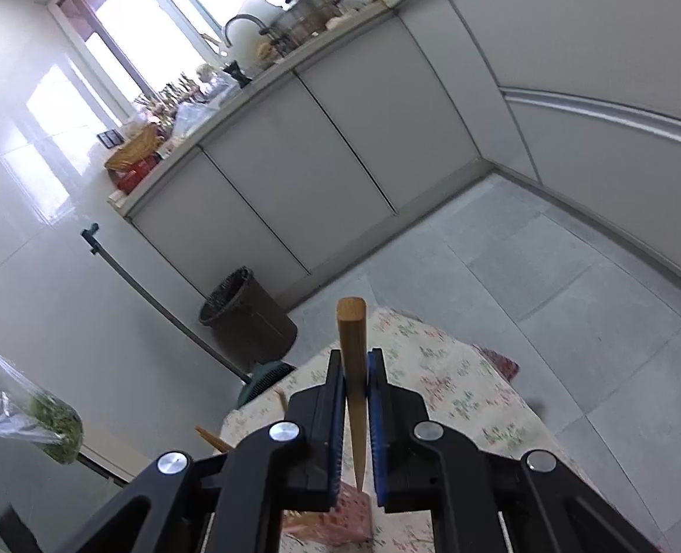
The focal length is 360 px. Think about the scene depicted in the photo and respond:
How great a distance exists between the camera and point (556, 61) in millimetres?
504

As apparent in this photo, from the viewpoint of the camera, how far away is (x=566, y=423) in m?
0.55

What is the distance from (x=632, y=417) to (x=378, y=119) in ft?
3.75

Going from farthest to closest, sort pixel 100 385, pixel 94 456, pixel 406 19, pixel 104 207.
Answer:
pixel 104 207 > pixel 406 19 > pixel 100 385 > pixel 94 456

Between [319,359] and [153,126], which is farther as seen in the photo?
[153,126]

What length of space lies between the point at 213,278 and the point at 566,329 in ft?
4.04

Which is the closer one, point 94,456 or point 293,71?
point 94,456

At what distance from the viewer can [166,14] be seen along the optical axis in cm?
138.4

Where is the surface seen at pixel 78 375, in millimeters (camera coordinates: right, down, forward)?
(-628, 236, 674)

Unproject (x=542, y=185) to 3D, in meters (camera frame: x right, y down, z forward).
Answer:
(0.600, -0.273, 0.931)

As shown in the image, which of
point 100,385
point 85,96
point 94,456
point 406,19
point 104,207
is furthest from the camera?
point 85,96

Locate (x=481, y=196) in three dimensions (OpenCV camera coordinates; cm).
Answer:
(52.3, -29.8, 125.5)

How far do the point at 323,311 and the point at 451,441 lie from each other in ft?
4.23

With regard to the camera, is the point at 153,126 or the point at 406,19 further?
the point at 153,126

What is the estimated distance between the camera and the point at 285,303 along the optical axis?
148.1 centimetres

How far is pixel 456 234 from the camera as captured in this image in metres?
1.19

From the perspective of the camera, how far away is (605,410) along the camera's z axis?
1.668 feet

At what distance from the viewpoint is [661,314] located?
531 mm

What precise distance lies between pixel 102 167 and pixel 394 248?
1250 millimetres

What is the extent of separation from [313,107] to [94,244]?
805mm

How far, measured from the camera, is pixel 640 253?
659 mm

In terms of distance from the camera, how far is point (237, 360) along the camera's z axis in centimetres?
130.5

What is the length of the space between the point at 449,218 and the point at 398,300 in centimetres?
39.1
